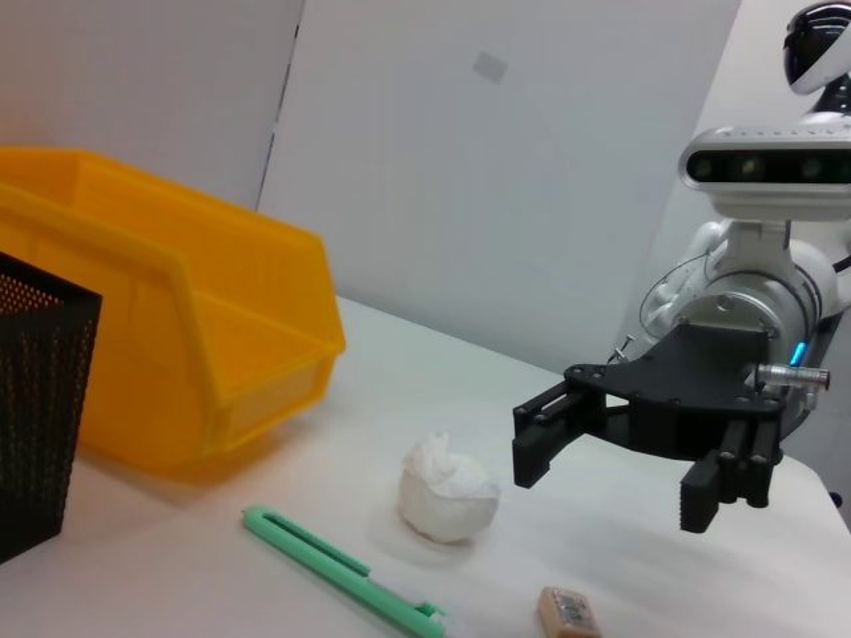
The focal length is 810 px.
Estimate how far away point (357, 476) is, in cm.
47.7
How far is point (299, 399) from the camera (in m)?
0.47
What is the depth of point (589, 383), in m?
0.37
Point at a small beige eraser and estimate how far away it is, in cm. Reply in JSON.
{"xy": [576, 614], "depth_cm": 38.0}
